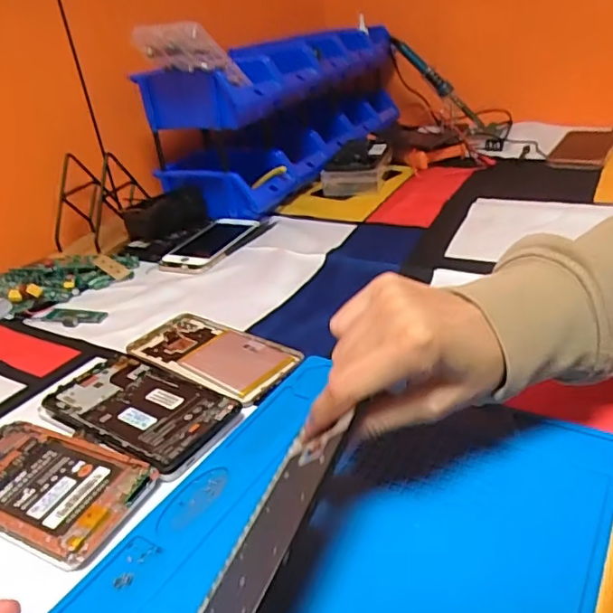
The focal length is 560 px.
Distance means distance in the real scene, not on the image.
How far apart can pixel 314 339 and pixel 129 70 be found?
1.549 feet

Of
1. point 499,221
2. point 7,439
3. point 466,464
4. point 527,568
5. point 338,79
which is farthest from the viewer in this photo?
point 338,79

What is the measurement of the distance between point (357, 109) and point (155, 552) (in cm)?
88.9

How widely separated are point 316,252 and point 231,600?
445mm

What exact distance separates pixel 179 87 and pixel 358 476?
55.8 centimetres

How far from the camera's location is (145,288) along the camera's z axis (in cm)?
61.1

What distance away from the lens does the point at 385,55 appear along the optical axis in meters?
1.05

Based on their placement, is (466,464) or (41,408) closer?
(466,464)

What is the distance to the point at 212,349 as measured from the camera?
1.541 feet

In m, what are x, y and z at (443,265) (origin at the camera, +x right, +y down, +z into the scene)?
(0.141, -0.042, 0.573)

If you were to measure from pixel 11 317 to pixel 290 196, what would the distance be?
1.366 ft

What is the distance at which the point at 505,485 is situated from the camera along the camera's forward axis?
320 millimetres

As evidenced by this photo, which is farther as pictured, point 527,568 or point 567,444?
point 567,444

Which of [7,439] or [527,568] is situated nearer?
[527,568]

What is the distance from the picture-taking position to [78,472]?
0.35m

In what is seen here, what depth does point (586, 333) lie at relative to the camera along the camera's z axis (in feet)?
0.97

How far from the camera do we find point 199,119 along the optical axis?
71.4cm

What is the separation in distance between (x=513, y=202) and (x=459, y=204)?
6.5 cm

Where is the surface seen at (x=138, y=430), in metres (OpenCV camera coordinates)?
(-0.114, 0.085, 0.380)

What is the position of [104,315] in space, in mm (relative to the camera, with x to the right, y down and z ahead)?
(-204, 10, 563)

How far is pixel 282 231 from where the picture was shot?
2.317 ft

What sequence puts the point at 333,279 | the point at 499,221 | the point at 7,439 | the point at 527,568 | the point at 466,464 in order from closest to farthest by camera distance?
the point at 527,568 < the point at 466,464 < the point at 7,439 < the point at 333,279 < the point at 499,221

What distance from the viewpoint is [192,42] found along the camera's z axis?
2.063 ft
